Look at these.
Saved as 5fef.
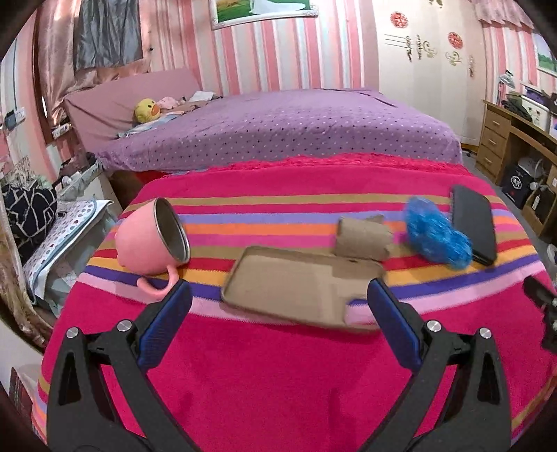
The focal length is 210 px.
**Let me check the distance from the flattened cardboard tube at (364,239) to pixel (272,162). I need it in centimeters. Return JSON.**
{"estimate_cm": 22.7}

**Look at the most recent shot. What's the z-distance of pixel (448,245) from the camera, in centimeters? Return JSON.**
{"estimate_cm": 16.7}

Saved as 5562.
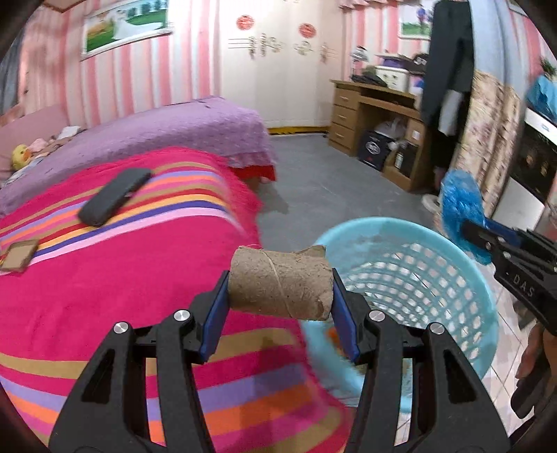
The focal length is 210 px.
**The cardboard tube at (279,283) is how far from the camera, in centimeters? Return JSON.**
{"estimate_cm": 10.3}

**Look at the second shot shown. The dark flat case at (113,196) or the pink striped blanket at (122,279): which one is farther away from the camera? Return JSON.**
{"estimate": "dark flat case"}

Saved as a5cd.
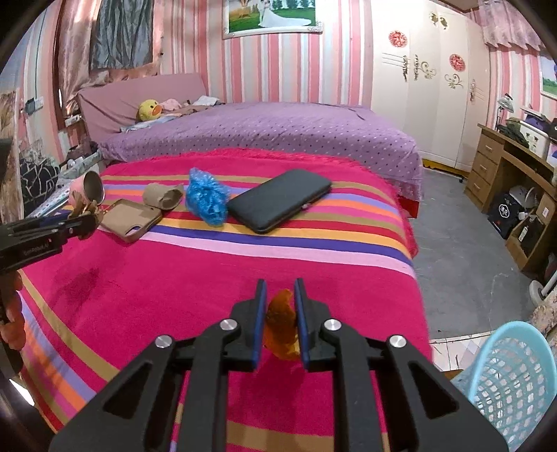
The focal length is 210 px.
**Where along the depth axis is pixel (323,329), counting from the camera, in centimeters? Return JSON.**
{"estimate_cm": 7.4}

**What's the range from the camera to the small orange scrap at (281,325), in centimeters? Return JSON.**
{"estimate_cm": 10.5}

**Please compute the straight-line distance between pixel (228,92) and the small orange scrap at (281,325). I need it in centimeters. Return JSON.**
{"estimate_cm": 321.7}

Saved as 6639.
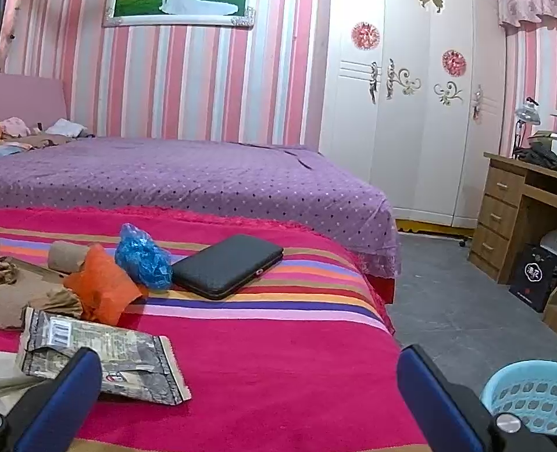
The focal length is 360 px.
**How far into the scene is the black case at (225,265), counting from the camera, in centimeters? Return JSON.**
{"estimate_cm": 42.1}

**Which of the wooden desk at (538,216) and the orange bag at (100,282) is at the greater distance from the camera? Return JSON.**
{"estimate": "wooden desk"}

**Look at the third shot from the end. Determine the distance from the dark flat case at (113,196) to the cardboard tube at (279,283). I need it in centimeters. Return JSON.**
{"estimate_cm": 31.7}

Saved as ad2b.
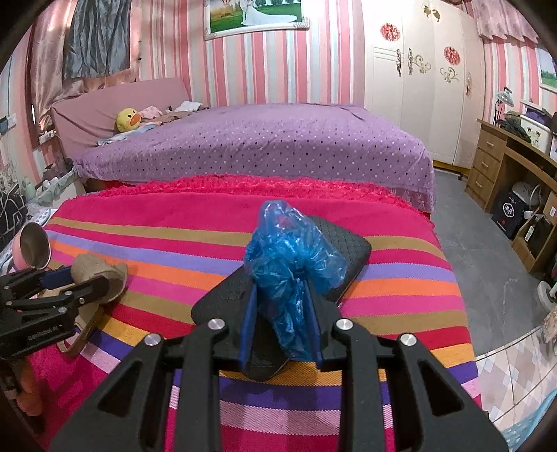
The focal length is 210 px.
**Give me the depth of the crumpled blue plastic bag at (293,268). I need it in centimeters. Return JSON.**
{"estimate_cm": 10.9}

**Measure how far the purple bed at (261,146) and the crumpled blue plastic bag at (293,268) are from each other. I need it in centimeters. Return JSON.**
{"estimate_cm": 74.8}

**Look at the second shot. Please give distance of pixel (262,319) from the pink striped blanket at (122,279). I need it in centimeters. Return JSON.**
{"estimate_cm": 14.5}

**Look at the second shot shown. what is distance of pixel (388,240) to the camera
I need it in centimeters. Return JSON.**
{"estimate_cm": 28.4}

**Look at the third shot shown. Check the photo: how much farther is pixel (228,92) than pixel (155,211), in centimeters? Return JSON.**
{"estimate_cm": 224.8}

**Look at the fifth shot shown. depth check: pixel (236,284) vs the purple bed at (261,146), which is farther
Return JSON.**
{"estimate": "purple bed at (261,146)"}

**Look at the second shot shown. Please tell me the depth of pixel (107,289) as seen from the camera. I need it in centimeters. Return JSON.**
{"estimate_cm": 15.6}

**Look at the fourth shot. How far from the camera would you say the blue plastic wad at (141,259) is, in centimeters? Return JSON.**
{"estimate_cm": 36.9}

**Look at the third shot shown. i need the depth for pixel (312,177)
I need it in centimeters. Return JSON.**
{"estimate_cm": 33.0}

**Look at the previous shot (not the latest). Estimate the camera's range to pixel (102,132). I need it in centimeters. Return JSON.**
{"estimate_cm": 286.1}

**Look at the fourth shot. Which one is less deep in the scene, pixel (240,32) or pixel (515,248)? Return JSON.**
{"estimate": "pixel (515,248)"}

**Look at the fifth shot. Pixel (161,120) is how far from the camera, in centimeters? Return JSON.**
{"estimate_cm": 163.9}

